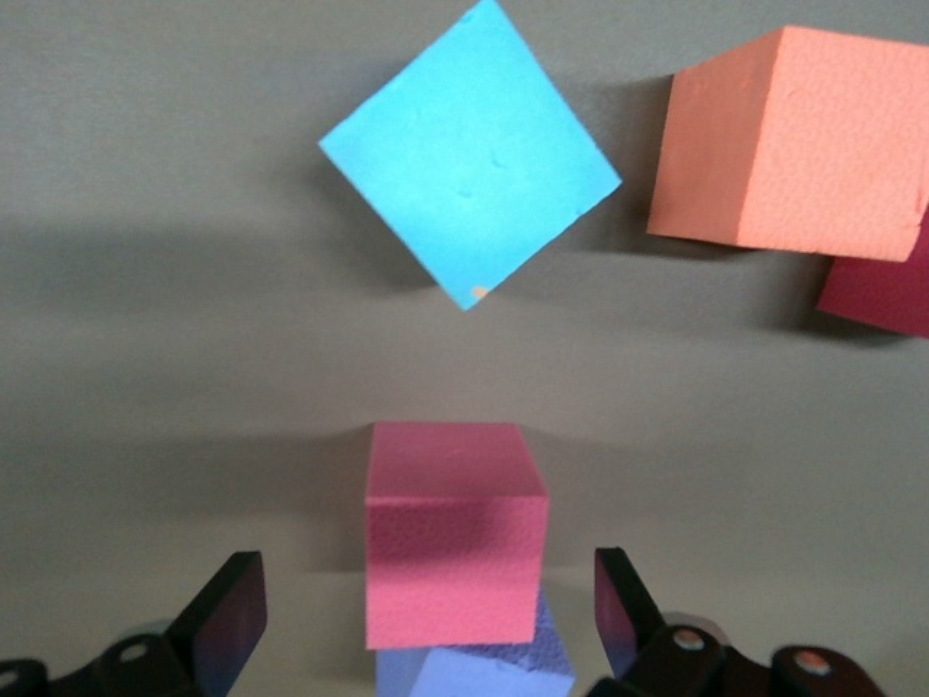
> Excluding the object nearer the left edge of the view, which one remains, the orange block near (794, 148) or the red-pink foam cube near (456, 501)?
The orange block.
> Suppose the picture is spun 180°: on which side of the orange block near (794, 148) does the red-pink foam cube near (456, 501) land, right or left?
Right.
